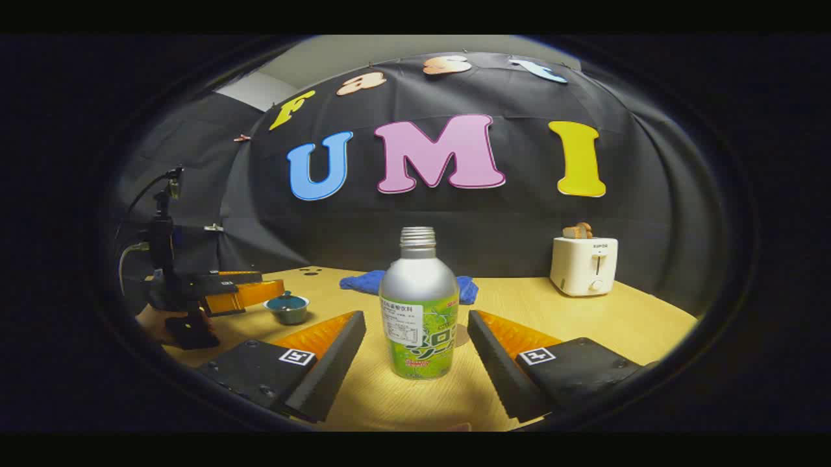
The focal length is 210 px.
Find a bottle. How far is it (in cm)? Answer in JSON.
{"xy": [419, 286], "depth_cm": 14.8}
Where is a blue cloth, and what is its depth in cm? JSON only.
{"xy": [365, 283], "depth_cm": 51.6}
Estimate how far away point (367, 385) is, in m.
0.158
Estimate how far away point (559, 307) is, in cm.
31.0
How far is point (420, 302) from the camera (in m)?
0.145
